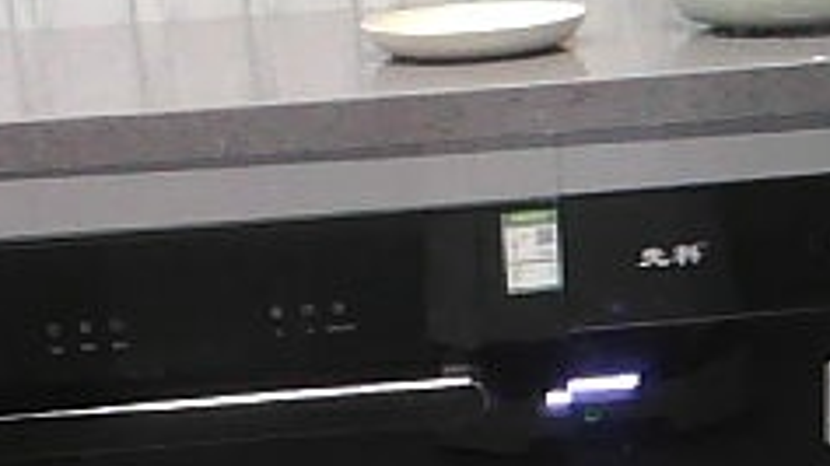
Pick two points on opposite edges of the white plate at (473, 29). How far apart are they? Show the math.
True size ≈ 17.7 cm
Edge pixels: (362, 29), (572, 29)
Apparent size = 572 - 362 = 210 px
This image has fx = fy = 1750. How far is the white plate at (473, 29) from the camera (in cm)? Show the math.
Depth = focal length × true size / apparent size = 1750 × 17.7 / 210 = 147.5 cm
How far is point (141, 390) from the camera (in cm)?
138.9
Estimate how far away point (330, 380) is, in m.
1.396
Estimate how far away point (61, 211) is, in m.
1.332
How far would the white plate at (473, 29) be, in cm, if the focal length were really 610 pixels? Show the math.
Depth = focal length × true size / apparent size = 610 × 17.7 / 210 = 51.4 cm
